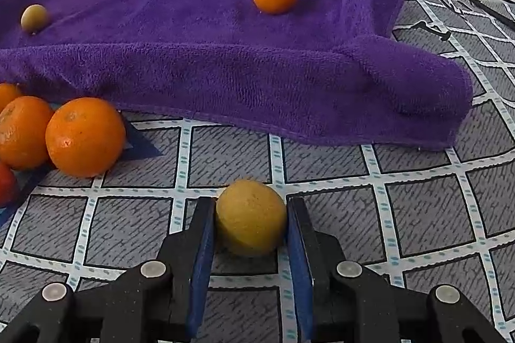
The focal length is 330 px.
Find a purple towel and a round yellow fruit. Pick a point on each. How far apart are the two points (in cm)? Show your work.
Purple towel: pixel (192, 49), depth ≈ 14.2 cm
Round yellow fruit: pixel (251, 225), depth ≈ 10.2 cm
Offset across the image ≈ 7.1 cm
Depth offset = 14.2 - 10.2 = 4.0 cm
Straight-line distance = sqrt(offset across the image^2 + depth offset^2) = sqrt(7.1^2 + 4.0^2) = 8.1 cm
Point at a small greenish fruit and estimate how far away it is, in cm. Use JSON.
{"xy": [34, 17], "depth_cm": 22.4}
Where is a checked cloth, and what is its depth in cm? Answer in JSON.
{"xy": [404, 214], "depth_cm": 12.1}
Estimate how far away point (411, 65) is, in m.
0.127
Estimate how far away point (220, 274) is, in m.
0.112
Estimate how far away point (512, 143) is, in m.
0.128
